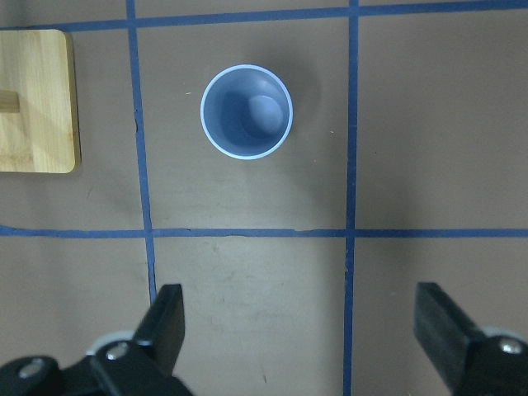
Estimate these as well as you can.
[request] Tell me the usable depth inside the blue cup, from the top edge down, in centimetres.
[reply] 9.7 centimeters
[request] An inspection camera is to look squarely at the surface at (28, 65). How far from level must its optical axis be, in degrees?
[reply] 89 deg
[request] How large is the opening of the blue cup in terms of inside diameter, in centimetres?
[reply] 7.4 centimeters
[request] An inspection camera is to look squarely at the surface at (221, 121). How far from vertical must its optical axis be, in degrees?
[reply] 84 deg
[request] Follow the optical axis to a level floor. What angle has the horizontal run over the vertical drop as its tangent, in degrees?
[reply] 12 deg
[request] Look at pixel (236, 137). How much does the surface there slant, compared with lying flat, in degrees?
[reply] 81 deg
